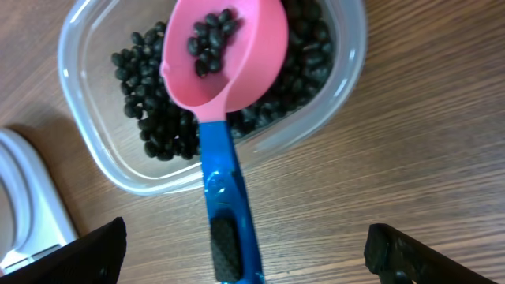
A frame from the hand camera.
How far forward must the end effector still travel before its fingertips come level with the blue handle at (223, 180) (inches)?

Close to 0.8 inches.

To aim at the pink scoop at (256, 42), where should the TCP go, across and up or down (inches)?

Needs 0.1 inches to the right and 2.5 inches up to point at the pink scoop at (256, 42).

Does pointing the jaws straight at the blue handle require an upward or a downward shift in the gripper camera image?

Up, in the image.

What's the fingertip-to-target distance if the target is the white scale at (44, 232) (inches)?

That's about 11.7 inches.

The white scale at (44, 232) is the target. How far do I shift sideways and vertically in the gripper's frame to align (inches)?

The in-plane displacement from the gripper axis to the white scale at (44, 232) amounts to 8.9 inches to the left and 5.3 inches down.

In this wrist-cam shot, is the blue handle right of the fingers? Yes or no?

no

